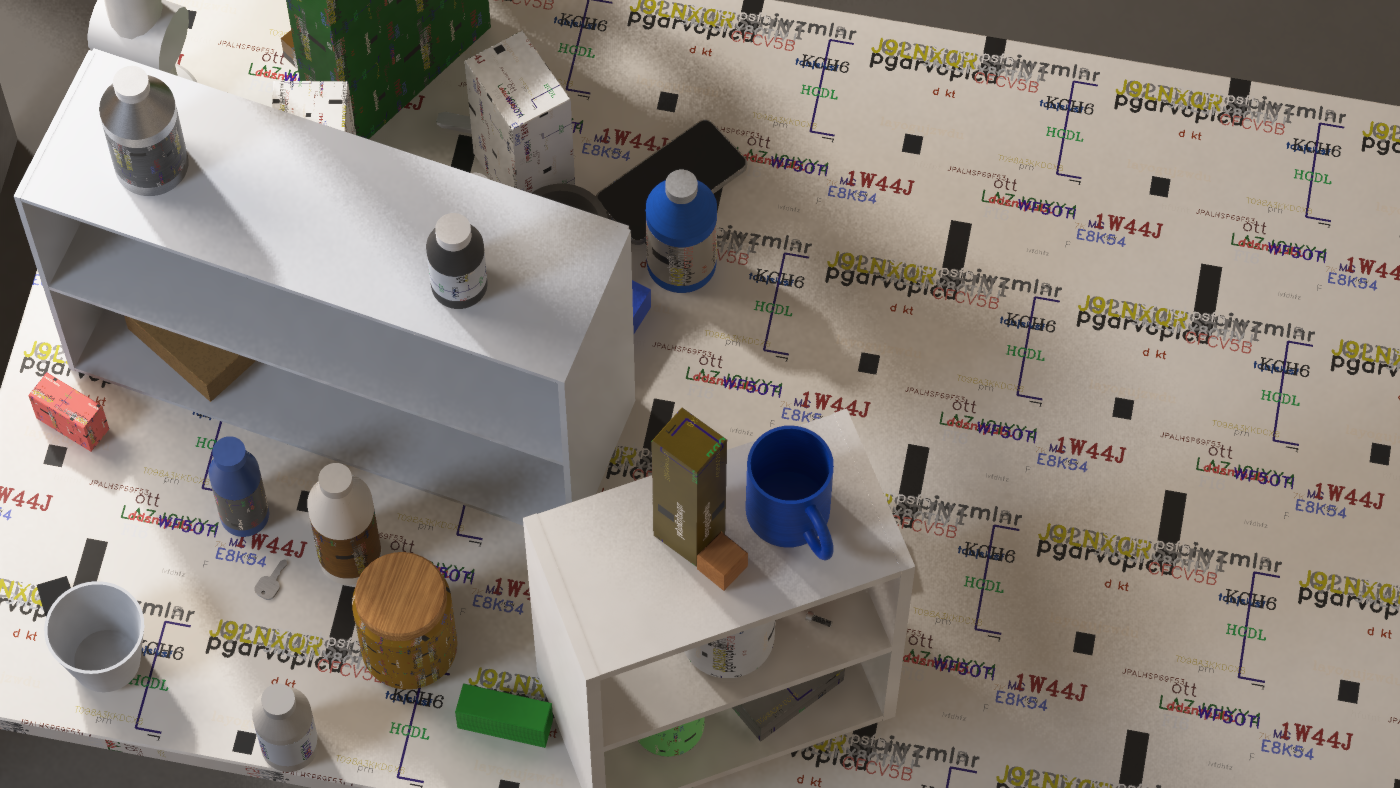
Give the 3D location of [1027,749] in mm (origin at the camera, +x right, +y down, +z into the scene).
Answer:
(300, 325, 3550)

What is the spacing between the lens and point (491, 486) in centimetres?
365.7

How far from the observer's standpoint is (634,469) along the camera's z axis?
3.67m

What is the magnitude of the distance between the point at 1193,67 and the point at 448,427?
1.28 m

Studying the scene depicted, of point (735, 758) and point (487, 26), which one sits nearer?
point (735, 758)

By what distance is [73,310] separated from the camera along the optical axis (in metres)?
3.65

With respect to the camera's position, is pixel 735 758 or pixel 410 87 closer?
pixel 735 758

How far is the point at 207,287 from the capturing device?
3.56 m

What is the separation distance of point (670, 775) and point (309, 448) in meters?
0.48

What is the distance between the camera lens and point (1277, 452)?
12.080 feet

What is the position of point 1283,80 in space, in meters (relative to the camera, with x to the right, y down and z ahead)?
(0.686, -0.369, 4.561)

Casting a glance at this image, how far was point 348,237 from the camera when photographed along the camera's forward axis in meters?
3.39

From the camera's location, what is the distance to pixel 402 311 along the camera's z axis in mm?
3360

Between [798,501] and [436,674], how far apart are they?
52.5 centimetres

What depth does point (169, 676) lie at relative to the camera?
3579 mm

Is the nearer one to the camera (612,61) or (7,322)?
(612,61)

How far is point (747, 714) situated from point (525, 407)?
344 millimetres

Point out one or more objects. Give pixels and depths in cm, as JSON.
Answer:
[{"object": "block", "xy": [722, 561], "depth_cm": 322.1}, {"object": "bottle", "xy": [681, 233], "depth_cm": 365.3}]
